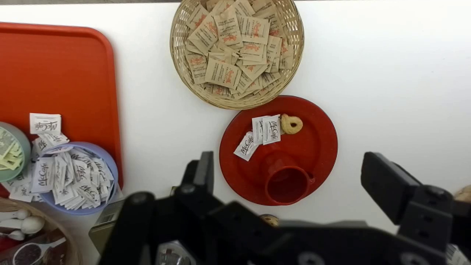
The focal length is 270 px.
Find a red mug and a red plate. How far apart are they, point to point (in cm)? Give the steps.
Red mug: at (287, 186), depth: about 61.7 cm
Red plate: at (320, 147), depth: about 62.0 cm
Gap in the image plane: about 11.7 cm
Depth gap = 62.0 - 61.7 = 0.3 cm
Total distance = sqrt(gap in the image plane^2 + depth gap^2) = sqrt(11.7^2 + 0.3^2) = 11.7 cm
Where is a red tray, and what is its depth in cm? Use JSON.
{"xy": [74, 74], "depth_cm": 52.8}
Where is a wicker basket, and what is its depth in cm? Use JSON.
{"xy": [176, 48], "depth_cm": 48.0}
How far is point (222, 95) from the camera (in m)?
0.532
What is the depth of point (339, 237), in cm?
9.2
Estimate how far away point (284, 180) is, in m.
0.625
